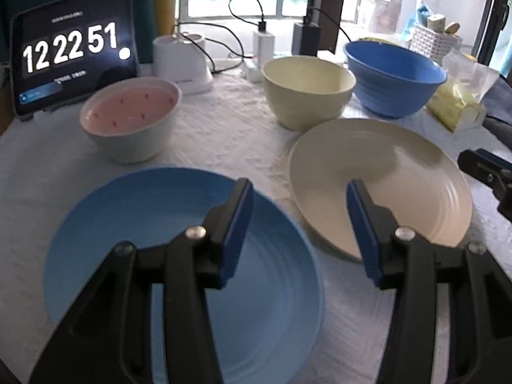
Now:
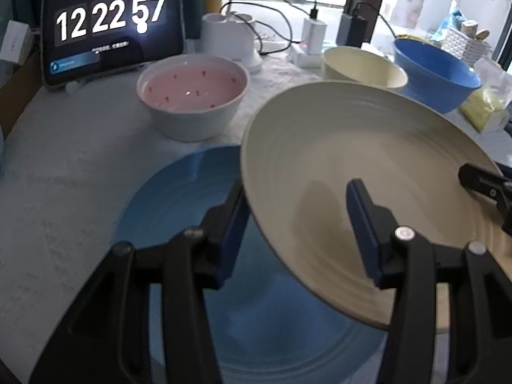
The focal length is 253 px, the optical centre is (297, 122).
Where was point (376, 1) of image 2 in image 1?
[333, 7]
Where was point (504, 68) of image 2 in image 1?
[483, 62]
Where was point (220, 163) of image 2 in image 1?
[147, 183]
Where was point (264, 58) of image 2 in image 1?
[216, 76]
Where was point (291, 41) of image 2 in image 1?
[244, 57]
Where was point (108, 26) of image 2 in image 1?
[68, 57]
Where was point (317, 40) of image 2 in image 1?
[267, 53]
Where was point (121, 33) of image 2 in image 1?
[79, 63]
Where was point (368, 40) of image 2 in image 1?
[330, 48]
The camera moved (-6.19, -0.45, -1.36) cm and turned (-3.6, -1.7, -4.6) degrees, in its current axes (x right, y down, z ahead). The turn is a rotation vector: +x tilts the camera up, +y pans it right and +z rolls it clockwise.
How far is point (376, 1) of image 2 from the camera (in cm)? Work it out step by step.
Same point in image 1: (333, 7)
Lens distortion: too large to triangulate
Depth ≈ 56.0 cm
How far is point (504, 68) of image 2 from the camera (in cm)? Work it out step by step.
Same point in image 1: (483, 62)
Lens distortion: too large to triangulate
Depth ≈ 88.3 cm
